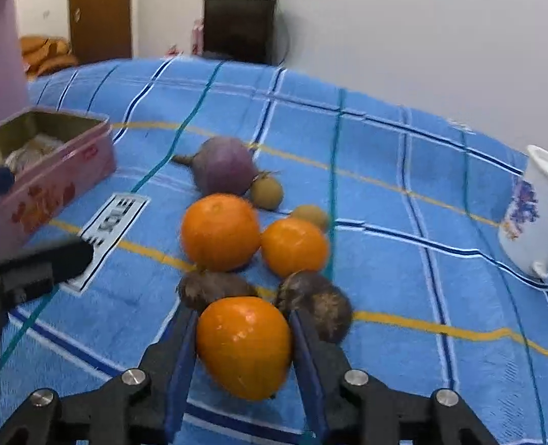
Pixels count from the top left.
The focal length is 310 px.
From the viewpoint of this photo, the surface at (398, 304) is 18 centimeters away.
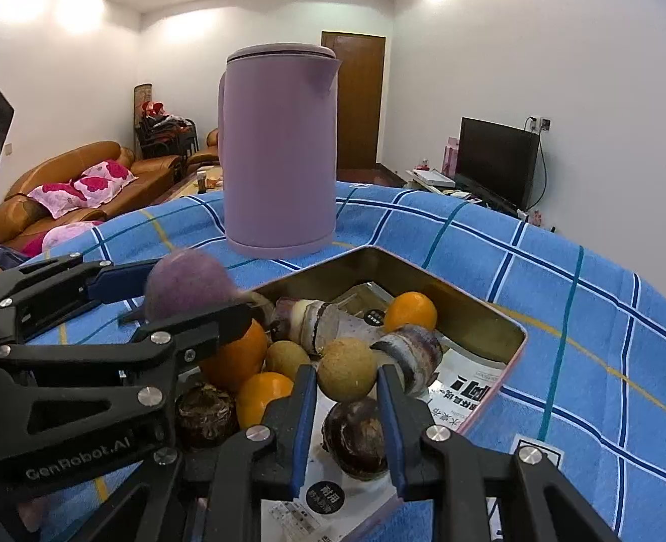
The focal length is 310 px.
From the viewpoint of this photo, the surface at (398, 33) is 312 centimeters away.
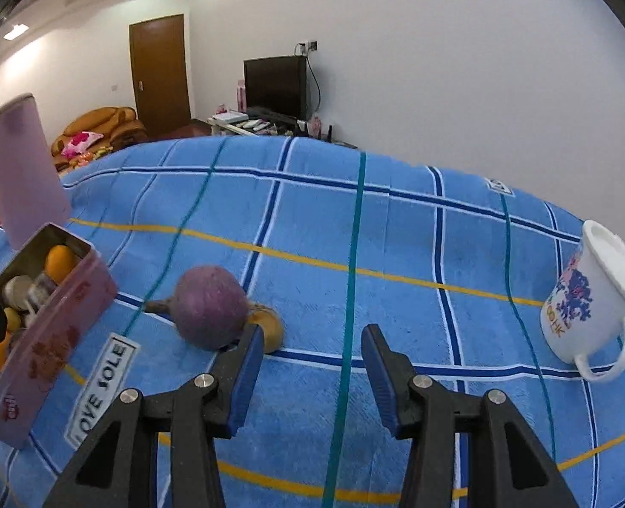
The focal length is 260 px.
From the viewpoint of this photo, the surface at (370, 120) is 126 centimeters away.
